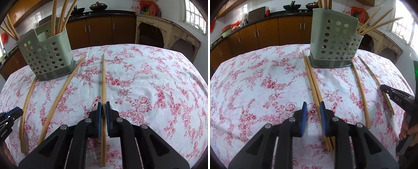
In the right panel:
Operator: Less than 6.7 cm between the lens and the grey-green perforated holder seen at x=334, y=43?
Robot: No
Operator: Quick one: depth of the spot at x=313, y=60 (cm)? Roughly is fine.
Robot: 19 cm or so.
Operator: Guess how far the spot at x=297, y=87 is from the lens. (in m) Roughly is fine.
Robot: About 0.16 m from the camera.
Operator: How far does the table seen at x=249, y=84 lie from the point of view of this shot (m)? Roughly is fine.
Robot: Depth: 0.14 m.
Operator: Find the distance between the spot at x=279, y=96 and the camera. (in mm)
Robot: Roughly 139 mm.
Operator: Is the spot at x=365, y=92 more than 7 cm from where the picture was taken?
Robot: Yes
